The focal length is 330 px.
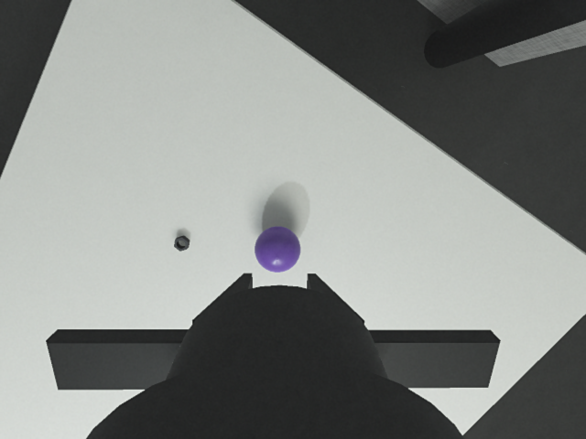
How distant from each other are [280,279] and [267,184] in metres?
0.099

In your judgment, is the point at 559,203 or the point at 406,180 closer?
the point at 406,180

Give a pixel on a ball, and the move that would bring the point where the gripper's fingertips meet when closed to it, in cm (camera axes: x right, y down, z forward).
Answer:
(277,249), offset (-0.7, -0.2, 14.4)

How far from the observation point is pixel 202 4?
268mm

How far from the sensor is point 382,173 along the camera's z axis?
310mm

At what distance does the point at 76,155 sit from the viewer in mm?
301

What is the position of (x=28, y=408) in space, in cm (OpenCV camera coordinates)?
(-30.5, 21.8, 38.2)

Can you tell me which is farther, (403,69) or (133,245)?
(403,69)

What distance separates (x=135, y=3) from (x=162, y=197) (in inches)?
6.30

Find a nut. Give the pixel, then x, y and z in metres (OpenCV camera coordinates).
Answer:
(179,245), at (-0.112, 0.026, 0.325)

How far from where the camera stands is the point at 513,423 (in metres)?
1.203

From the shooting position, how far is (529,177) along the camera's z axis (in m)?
0.942

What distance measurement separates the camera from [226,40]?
276mm

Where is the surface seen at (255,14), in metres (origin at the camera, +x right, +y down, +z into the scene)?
(-0.091, -0.505, 0.814)

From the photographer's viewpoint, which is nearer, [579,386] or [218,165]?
[218,165]

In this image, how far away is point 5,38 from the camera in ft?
2.693

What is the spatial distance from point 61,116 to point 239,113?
156 mm

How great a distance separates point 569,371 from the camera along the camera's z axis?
114.0 centimetres

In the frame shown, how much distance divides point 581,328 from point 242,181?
1.327 meters
